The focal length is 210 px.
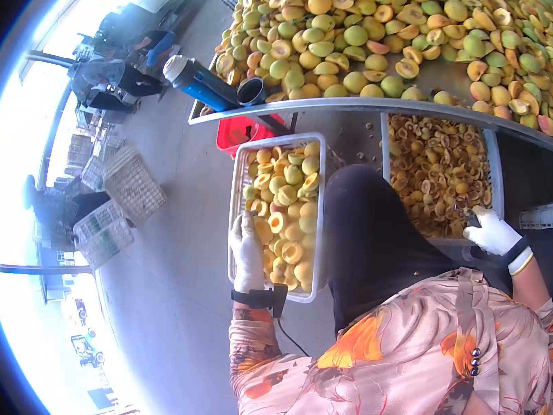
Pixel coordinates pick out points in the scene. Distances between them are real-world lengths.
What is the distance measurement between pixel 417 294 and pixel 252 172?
688 mm

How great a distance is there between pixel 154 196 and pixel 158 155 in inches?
23.73

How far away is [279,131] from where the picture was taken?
32.08 inches

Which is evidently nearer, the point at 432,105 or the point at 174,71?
the point at 432,105

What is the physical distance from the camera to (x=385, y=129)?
513 mm

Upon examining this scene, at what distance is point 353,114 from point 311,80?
0.42 m

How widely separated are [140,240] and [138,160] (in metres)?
0.71

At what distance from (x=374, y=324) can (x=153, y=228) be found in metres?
1.65

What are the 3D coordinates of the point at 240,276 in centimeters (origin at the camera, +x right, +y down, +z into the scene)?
(-7.2, 13.2, 39.5)

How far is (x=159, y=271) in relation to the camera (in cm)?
150.5

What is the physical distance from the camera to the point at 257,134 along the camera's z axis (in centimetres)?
78.9

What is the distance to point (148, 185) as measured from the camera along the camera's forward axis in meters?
1.34

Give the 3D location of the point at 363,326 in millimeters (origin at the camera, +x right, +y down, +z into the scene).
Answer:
(109, 158, 231)

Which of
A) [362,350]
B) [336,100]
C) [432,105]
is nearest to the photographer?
[362,350]

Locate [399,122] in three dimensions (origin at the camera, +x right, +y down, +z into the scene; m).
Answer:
(0.364, -0.264, 0.529)

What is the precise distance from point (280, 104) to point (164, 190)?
141.8 cm

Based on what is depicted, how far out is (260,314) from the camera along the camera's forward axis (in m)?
0.36

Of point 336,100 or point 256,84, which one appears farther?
point 256,84

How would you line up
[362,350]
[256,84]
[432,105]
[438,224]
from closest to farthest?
[362,350]
[432,105]
[438,224]
[256,84]

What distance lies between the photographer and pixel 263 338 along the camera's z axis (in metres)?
0.34

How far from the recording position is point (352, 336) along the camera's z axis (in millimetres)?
230

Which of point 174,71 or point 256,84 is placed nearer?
point 174,71

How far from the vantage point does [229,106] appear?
59.3cm
